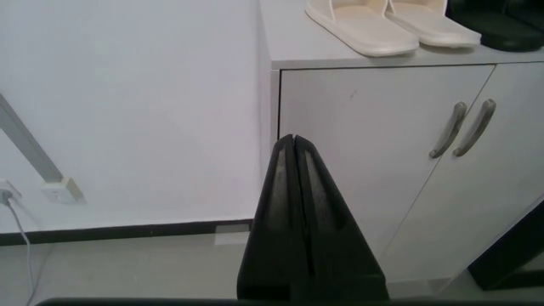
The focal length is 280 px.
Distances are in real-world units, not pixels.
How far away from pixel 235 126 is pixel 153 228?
20.61 inches

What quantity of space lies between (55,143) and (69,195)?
0.580 ft

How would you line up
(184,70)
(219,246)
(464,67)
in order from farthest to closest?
(219,246), (184,70), (464,67)

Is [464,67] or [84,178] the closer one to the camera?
[464,67]

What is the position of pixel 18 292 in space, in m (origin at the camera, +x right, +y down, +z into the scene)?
(-0.796, 0.438, 0.882)

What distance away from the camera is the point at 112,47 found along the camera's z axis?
0.583m

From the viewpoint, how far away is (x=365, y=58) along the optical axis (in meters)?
0.315

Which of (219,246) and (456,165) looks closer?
(456,165)

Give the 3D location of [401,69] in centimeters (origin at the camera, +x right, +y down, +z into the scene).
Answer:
(16.2, -10.5, 33.1)

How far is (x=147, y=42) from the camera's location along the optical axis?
0.584 m

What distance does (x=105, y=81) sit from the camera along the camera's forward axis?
0.627 metres

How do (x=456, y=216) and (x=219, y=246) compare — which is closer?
(x=456, y=216)

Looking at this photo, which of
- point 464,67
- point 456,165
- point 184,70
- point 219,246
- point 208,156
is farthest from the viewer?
point 219,246

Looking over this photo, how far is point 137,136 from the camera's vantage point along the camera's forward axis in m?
0.729

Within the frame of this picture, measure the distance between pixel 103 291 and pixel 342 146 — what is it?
36.15 inches

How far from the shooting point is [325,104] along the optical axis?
35.1 cm

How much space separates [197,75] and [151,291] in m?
0.709

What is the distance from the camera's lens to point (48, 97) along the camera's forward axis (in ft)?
2.101

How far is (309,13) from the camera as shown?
1.313 feet

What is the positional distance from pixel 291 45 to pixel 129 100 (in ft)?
1.607

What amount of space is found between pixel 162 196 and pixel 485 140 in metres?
0.839

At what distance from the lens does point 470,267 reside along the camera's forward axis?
3.171 ft

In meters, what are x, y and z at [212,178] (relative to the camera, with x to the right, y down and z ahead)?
(-0.172, 0.070, 0.856)
